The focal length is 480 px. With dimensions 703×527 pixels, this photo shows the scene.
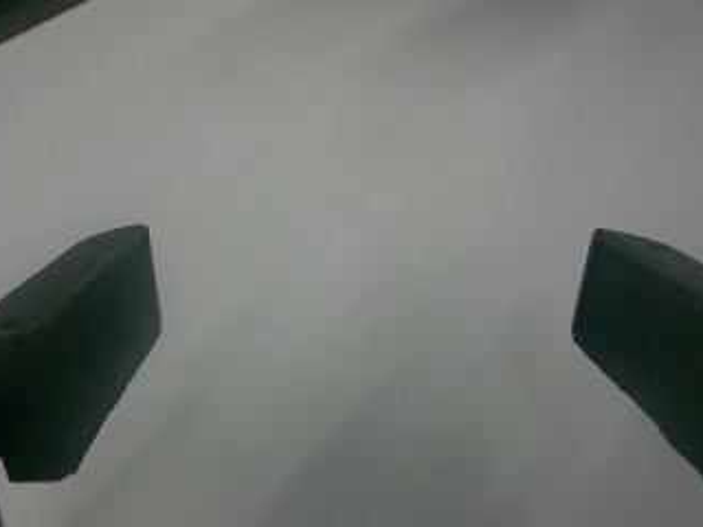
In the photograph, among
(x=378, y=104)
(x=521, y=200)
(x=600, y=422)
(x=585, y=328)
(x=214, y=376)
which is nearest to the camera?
(x=585, y=328)

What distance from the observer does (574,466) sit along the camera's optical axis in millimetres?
117

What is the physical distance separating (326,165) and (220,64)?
0.403 ft

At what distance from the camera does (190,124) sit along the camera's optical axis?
24.0 cm

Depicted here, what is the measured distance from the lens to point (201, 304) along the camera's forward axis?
0.164 metres

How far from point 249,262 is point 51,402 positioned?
0.368 ft

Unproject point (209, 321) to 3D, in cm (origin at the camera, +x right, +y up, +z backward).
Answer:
(-4.8, -2.0, -15.9)

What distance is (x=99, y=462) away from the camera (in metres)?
0.133

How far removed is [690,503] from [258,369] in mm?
113

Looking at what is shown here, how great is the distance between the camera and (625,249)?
0.083 m

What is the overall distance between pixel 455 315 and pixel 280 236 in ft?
0.237

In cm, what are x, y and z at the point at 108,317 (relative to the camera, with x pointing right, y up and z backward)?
(-4.1, -0.9, -7.8)

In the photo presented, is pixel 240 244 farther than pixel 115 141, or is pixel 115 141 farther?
pixel 115 141

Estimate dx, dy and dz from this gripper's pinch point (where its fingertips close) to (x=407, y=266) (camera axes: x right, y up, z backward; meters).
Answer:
(0.013, 0.001, -0.052)

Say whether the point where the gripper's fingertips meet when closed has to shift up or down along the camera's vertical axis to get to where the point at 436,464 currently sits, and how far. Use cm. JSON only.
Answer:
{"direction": "down", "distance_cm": 4.9}

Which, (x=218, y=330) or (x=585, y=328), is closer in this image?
(x=585, y=328)

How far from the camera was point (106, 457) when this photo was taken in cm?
13.4

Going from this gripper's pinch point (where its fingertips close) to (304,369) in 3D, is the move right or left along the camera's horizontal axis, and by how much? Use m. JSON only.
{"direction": "left", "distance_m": 0.020}

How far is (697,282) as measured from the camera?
0.239 feet

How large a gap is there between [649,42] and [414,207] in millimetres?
153

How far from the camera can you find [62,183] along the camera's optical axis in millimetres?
222

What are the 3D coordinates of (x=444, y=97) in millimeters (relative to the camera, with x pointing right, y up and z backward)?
(43, 78, -224)

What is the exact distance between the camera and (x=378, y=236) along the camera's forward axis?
0.174m

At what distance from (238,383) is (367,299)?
0.159 ft

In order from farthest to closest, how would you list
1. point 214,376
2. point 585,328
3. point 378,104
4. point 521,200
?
point 378,104 → point 521,200 → point 214,376 → point 585,328

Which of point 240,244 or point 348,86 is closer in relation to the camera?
point 240,244

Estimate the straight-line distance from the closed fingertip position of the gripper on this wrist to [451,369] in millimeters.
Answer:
45
